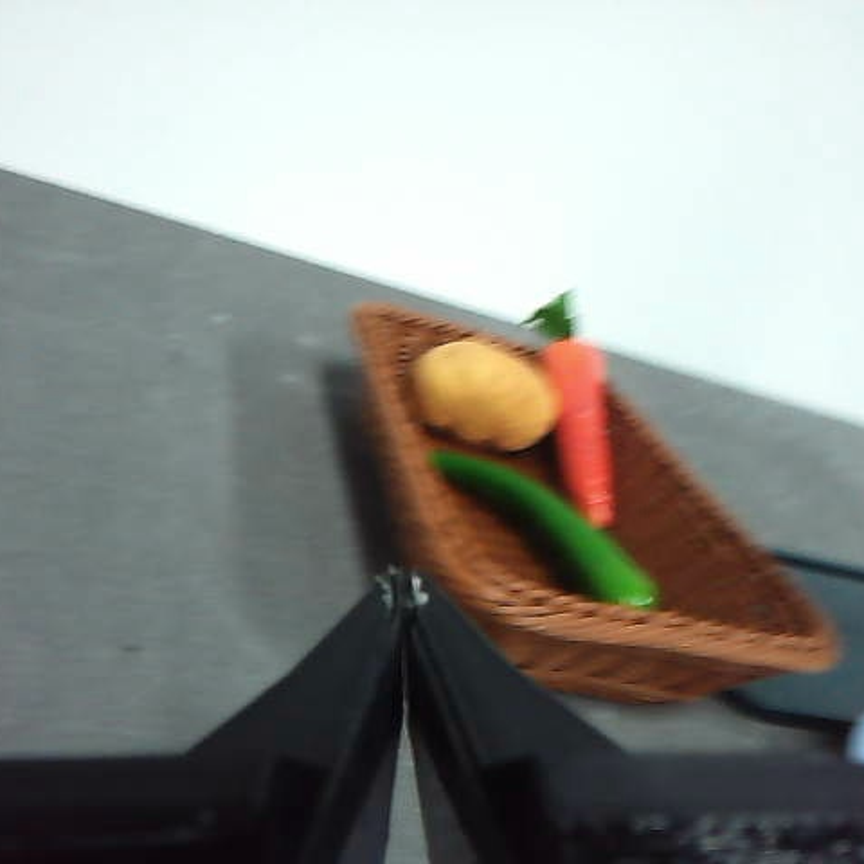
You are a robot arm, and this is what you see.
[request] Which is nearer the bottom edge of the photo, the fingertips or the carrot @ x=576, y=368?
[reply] The fingertips are nearer the bottom of the photo than the carrot @ x=576, y=368.
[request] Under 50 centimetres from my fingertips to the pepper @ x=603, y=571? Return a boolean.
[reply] True
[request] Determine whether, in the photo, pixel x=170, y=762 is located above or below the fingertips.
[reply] In the photo, pixel x=170, y=762 is below the fingertips.
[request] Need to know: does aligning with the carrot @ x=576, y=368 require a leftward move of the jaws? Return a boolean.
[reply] False
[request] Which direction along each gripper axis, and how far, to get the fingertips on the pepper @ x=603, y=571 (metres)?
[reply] It's 0.092 metres to the right, 0.120 metres down and 0.216 metres forward in the gripper's frame.
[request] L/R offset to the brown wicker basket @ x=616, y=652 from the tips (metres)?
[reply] Roughly 0.081 metres to the right.
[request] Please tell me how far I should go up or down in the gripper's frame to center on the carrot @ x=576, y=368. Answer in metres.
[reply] In gripper coordinates, the vertical correction needed to align with the carrot @ x=576, y=368 is 0.071 metres down.
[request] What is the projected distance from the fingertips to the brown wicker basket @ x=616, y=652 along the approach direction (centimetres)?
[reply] Still 15.0 centimetres.
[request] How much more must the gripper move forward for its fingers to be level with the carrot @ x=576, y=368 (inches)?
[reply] I'd say 15.1 inches.
